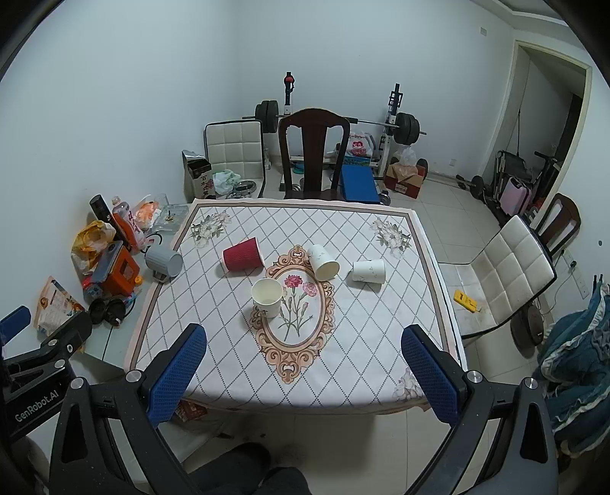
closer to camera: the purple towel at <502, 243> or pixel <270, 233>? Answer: I don't see the purple towel anywhere in the frame.
Report the depth value at pixel <191, 176>. Answer: The depth is 117.2 cm.
What's the camera's distance to the dark wooden chair at <313, 152>? Answer: It's roughly 133.2 cm from the lens.
What distance separates pixel <488, 336> from the white cup at <324, 262>? Answer: 150.1 cm or so.
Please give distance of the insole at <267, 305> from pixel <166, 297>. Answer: I can't see the insole here.
At which pixel can you see a red ribbed cup, and how far away, in centimeters? Answer: <243, 254>, 63.1 cm
